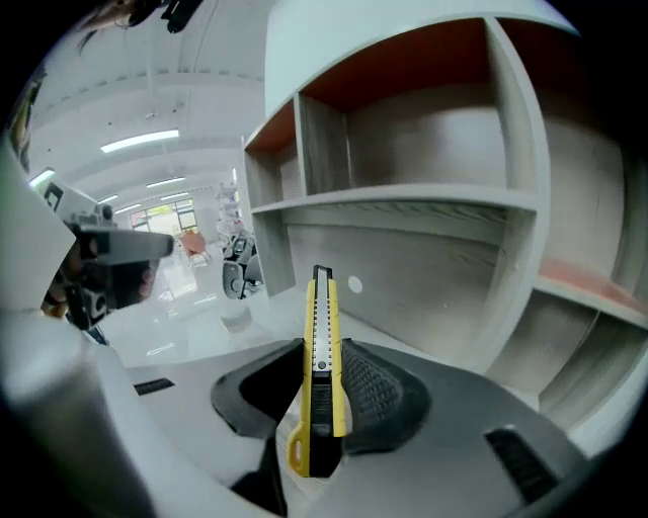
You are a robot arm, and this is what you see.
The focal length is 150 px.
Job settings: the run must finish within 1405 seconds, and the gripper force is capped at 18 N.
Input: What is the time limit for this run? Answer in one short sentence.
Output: The run must finish within 1405 seconds.
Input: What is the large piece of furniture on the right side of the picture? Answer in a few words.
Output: A shelf unit with open compartments
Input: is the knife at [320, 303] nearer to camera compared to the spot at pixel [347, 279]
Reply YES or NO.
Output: YES
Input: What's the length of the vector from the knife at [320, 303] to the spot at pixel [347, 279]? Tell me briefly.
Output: Close to 12.5 inches.
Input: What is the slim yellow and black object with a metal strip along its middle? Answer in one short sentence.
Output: It is a utility knife.
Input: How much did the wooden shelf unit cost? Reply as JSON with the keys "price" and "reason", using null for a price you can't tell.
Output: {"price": null, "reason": "The photo does not show what the shelf unit cost."}
